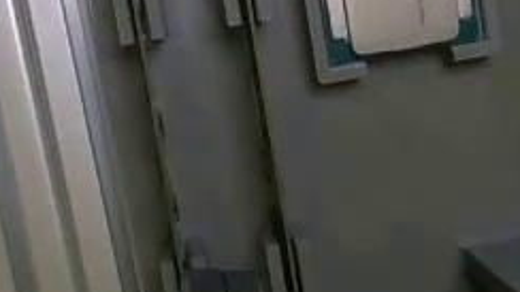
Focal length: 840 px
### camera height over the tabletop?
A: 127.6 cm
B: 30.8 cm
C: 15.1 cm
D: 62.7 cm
B

